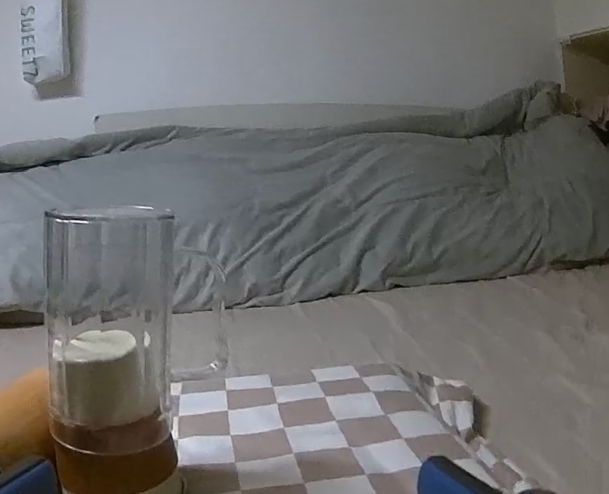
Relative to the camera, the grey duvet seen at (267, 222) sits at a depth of 1134 mm.
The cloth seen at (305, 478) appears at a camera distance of 340 mm.
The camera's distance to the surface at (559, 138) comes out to 1426 mm.
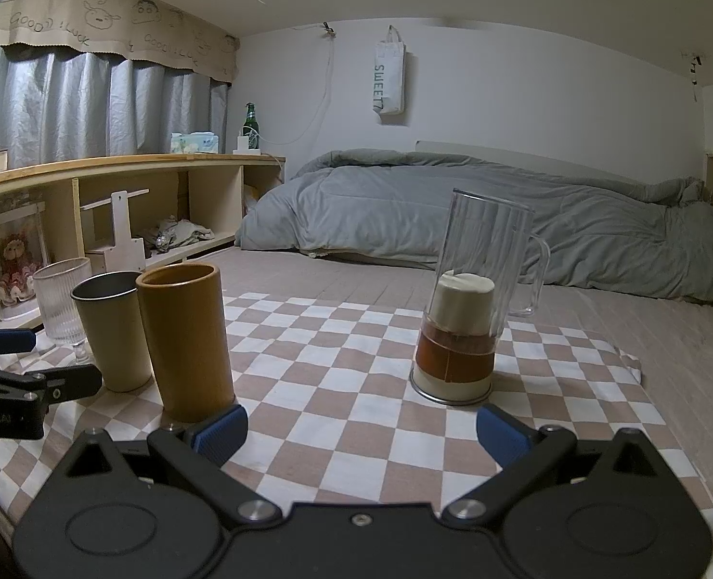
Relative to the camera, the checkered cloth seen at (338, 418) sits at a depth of 285 mm.
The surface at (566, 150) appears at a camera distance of 1194 mm.
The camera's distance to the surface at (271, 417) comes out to 283 mm.
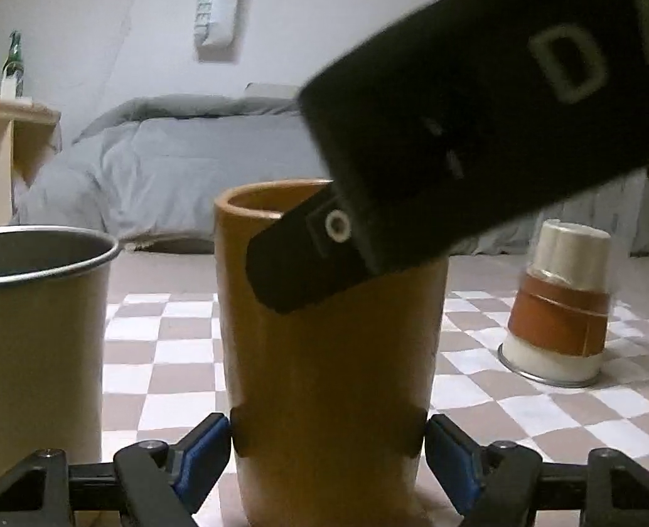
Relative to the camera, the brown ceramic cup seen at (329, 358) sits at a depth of 112 mm.
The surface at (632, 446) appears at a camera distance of 210 mm.
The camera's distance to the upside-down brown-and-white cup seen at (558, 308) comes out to 285 mm.
